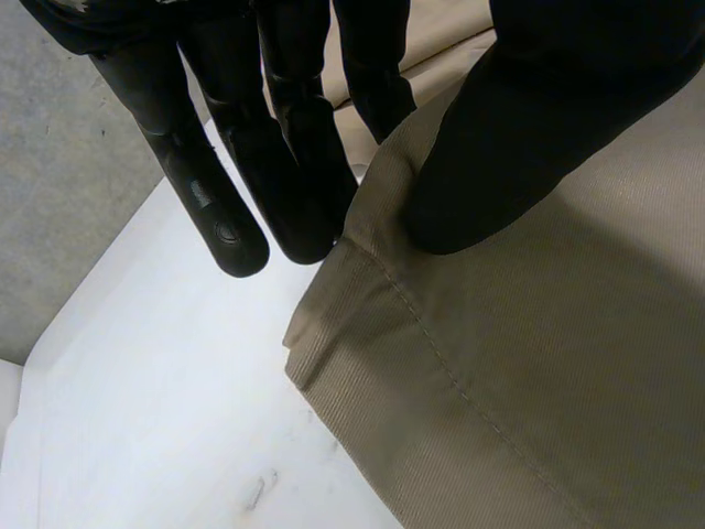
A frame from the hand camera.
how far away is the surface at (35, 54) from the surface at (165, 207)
24.9 cm
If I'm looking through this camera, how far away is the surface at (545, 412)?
14.0 cm
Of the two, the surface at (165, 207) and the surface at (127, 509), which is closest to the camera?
The surface at (127, 509)
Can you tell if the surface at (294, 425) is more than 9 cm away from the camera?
Yes
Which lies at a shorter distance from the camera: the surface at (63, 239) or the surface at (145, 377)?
The surface at (145, 377)
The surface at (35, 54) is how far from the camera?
54.7 cm
